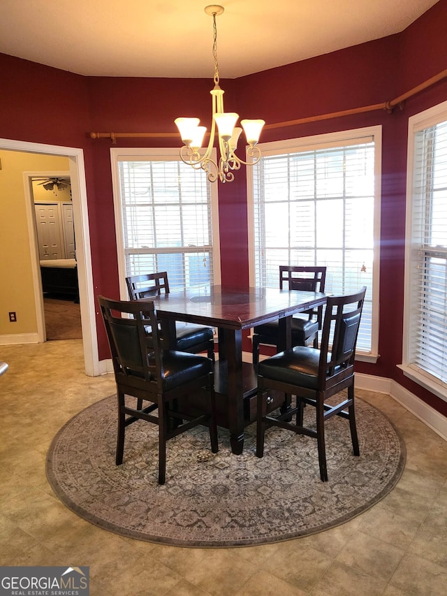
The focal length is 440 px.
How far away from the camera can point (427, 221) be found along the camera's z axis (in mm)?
3082

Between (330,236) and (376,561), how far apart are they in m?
2.58

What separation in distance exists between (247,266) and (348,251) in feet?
3.36

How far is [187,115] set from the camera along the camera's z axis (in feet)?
13.5

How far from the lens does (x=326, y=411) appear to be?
2496 millimetres

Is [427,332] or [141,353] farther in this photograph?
[427,332]

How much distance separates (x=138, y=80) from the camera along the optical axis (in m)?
4.02

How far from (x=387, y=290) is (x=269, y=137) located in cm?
173

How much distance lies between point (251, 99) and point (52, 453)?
11.1 ft

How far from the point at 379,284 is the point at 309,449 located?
1.52 m

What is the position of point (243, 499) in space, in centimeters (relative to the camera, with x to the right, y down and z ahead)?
(10, 102, 223)

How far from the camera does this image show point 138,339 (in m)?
2.30

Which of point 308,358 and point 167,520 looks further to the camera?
point 308,358

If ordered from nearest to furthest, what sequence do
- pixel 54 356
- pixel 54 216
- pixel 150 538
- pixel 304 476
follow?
pixel 150 538 → pixel 304 476 → pixel 54 356 → pixel 54 216

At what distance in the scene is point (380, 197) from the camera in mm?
3438

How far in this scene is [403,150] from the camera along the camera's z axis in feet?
10.6

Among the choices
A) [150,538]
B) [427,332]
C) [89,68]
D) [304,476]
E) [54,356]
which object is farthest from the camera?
[54,356]

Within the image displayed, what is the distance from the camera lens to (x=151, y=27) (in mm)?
3049

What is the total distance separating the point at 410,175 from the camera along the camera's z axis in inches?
124

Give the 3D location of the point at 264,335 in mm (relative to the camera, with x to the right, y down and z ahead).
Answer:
(326, 295, 3494)

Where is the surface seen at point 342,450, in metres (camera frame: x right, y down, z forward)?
(0.73, 0.93, 2.67)

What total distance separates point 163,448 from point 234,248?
2.38 metres

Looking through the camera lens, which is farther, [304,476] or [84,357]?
[84,357]
